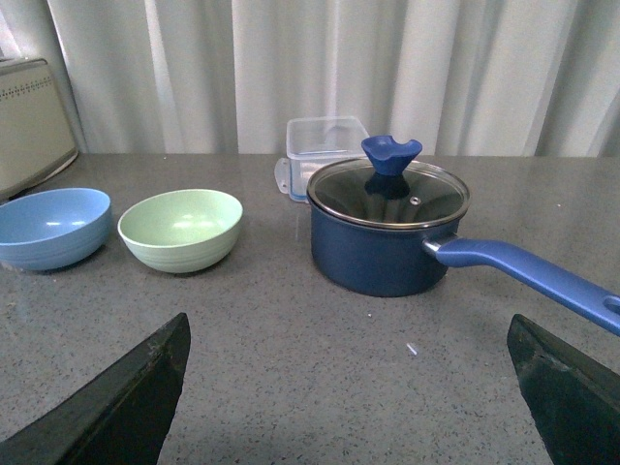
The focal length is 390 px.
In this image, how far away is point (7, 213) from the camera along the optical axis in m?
0.458

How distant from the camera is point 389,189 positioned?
0.406 metres

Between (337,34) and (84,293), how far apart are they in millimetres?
556

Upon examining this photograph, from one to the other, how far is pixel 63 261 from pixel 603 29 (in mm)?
895

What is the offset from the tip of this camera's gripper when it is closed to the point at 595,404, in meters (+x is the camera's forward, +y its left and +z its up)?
(-0.027, -0.047, -0.010)

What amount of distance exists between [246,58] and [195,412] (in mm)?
593

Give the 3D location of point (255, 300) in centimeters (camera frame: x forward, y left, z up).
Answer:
(39.2, 5.6, -6.5)

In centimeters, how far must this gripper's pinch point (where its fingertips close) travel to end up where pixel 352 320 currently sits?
27.5

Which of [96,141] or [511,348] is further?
[96,141]

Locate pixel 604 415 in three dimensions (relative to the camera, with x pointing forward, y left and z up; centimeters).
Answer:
(7.2, -5.5, -3.3)

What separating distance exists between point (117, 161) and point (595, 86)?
2.950 feet

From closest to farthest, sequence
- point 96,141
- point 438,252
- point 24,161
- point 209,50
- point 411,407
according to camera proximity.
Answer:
point 411,407, point 438,252, point 24,161, point 209,50, point 96,141

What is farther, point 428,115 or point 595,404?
point 428,115

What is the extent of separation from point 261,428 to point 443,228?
23.0 centimetres

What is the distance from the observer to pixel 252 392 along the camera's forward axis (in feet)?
0.983

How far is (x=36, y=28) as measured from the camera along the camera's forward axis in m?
0.658

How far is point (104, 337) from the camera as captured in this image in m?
0.349

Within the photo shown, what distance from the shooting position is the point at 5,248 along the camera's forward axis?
38.5 cm

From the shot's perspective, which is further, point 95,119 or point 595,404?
point 95,119

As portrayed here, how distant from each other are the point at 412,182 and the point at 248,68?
1.377ft

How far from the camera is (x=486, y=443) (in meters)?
0.265

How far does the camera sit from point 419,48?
65.9 centimetres

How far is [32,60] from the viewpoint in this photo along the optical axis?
2.128ft

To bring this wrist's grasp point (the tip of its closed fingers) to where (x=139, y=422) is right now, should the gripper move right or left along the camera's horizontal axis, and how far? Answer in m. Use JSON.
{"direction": "left", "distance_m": 0.042}

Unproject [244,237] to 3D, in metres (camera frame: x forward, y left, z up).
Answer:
(0.496, 0.084, -0.001)

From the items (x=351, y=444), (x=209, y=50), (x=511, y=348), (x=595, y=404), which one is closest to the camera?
(x=595, y=404)

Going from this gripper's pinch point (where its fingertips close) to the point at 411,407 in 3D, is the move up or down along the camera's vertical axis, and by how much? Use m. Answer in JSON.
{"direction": "down", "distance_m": 0.105}
